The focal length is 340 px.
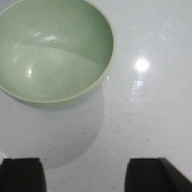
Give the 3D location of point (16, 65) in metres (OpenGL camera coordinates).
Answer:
(-0.090, 0.035, -0.376)

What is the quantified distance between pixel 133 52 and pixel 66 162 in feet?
0.504

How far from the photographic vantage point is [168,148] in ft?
1.142

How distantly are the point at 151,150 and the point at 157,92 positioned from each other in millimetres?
68

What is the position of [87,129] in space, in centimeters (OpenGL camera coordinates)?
(-0.9, -3.5, -35.6)

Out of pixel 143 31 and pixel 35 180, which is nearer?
pixel 35 180

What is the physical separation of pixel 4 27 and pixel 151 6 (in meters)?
0.190

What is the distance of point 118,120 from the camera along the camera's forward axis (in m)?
0.361

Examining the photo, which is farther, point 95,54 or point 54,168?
point 95,54

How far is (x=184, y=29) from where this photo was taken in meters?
0.418

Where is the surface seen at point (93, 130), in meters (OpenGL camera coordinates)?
(-0.003, -0.036, -0.356)

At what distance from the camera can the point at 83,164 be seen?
1.112 ft

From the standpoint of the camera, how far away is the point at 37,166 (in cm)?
10.4

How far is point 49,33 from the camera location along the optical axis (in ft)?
1.299

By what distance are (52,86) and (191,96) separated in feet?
0.501

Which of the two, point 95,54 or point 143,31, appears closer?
point 95,54

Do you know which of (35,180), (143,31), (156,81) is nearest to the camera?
(35,180)

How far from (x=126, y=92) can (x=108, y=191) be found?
11.0cm

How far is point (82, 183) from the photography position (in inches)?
13.01

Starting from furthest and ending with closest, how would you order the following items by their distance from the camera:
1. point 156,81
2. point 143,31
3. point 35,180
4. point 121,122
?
point 143,31
point 156,81
point 121,122
point 35,180

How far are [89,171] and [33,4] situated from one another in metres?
0.189

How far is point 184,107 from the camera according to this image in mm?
369

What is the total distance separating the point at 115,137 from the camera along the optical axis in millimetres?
352
